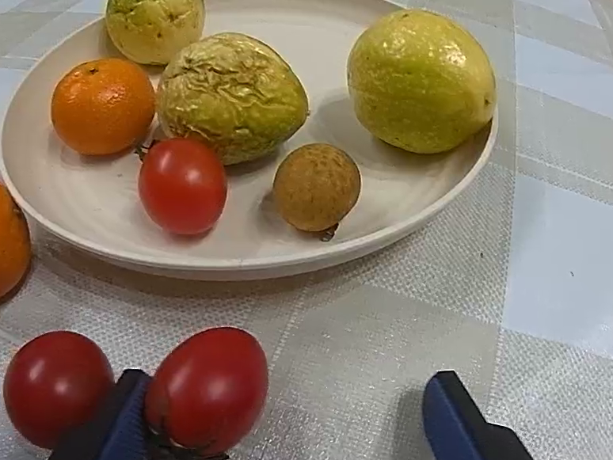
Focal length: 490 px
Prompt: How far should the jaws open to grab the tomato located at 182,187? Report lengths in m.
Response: 0.028 metres

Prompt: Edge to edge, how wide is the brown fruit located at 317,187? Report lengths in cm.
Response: 2.6 centimetres

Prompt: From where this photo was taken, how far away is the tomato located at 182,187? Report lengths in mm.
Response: 144 millimetres

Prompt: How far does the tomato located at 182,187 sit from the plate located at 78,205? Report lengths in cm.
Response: 5.0 centimetres

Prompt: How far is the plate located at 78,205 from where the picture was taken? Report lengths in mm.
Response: 166 millimetres

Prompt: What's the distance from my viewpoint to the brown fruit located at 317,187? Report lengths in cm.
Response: 14.5 centimetres

